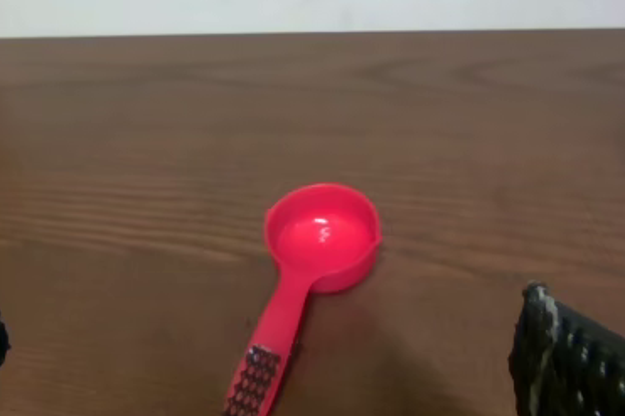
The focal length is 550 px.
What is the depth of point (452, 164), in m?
0.39
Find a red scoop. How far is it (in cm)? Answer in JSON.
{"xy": [322, 234], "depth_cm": 32.6}
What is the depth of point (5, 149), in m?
0.47
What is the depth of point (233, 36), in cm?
62.9
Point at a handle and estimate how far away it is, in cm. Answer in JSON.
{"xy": [255, 381], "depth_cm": 24.7}
